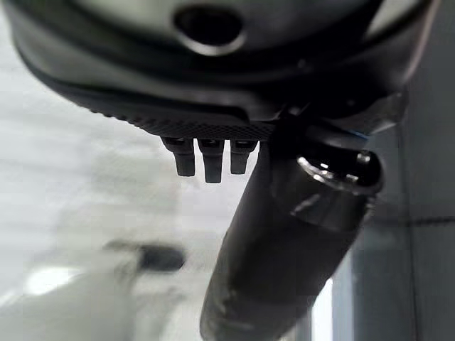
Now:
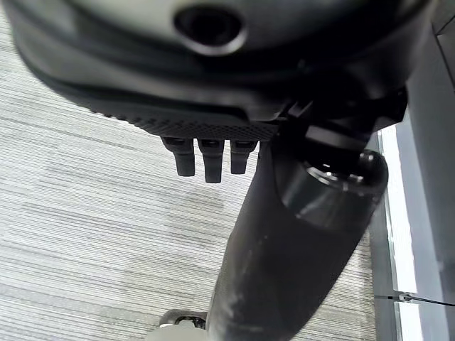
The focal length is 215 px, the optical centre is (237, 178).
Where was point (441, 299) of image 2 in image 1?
hidden
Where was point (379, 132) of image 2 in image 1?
hidden
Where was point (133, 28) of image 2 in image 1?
on the gripper
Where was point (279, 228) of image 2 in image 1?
on the gripper
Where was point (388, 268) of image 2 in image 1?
hidden
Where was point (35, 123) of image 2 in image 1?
out of view
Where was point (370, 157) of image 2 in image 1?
on the gripper
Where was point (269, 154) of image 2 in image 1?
on the gripper
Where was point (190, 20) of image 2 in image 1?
on the gripper
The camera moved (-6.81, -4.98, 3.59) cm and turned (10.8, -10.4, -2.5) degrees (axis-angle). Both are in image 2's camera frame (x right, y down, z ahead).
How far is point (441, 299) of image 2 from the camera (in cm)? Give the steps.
Same point in image 1: hidden, so can't triangulate
Depth ~ 41.3 cm
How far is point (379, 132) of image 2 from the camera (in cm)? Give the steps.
Same point in image 1: hidden, so can't triangulate
Depth ~ 70.9 cm
